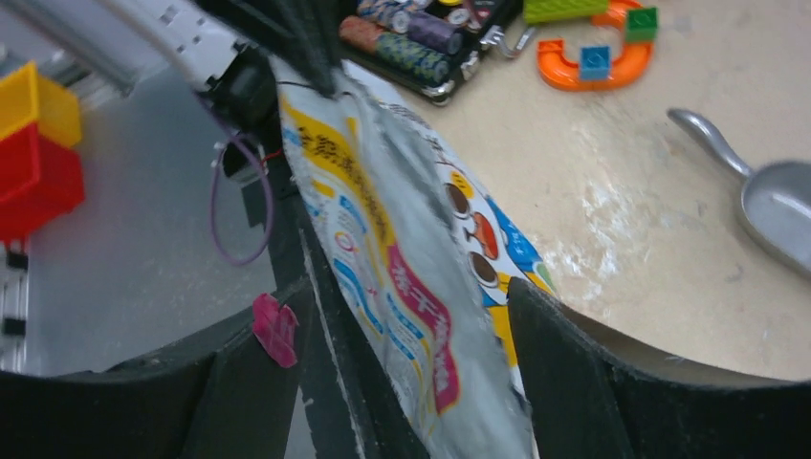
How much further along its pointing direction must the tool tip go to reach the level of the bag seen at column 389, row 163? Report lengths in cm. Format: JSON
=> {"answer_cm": 7.6}
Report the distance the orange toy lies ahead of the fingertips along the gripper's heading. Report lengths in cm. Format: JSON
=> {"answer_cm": 39.6}
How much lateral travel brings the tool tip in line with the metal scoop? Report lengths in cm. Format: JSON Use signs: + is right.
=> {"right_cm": 33.1}
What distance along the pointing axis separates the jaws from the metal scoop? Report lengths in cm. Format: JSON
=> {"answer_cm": 19.9}
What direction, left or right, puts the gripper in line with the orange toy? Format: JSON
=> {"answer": "right"}
